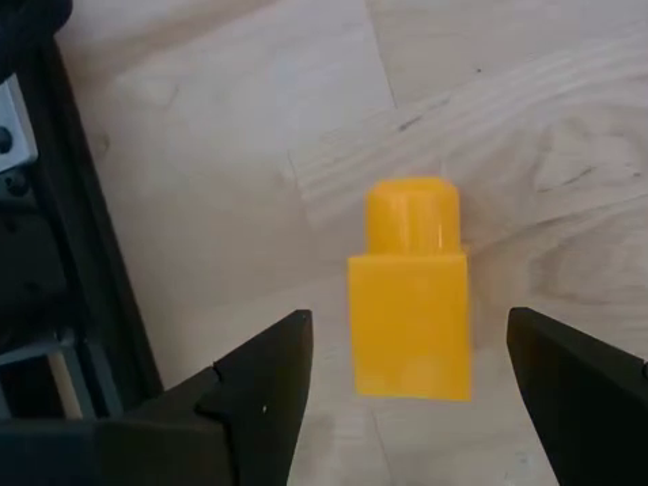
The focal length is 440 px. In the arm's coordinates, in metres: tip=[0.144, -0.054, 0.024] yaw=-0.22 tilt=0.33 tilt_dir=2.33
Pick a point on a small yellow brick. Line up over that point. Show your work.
Small yellow brick: pixel (409, 308)
Spot straight below the gripper: (414, 309)
Error right in the picture ≈ -0.002 m
Error up in the picture ≈ 0.001 m
Picture right, in the arm's axes = (cos(yaw), sin(yaw)) = (cos(-0.22), sin(-0.22)) = (0.976, -0.218)
Picture up, in the arm's axes = (-sin(yaw), cos(yaw)) = (0.218, 0.976)
Move = error right × picture right + error up × picture up = -0.002 × (0.976, -0.218) + 0.001 × (0.218, 0.976) = (-0.002, 0.001) m
Goal = tip + move = (0.144, -0.054) + (-0.002, 0.001) = (0.142, -0.053) m
Length of the move = √((-0.002)² + 0.001²) = 0.002 m
Lined up before moving (within 0.02 m)? 0.002 < 0.02, so yes
